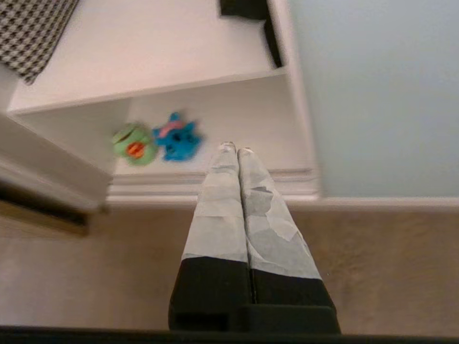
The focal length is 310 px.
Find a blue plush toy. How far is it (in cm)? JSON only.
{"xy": [176, 137], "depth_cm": 103.0}
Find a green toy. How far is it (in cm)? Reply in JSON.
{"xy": [136, 147], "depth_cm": 109.7}
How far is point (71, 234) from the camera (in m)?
1.150
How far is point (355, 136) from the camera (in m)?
0.548
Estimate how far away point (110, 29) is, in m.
0.741
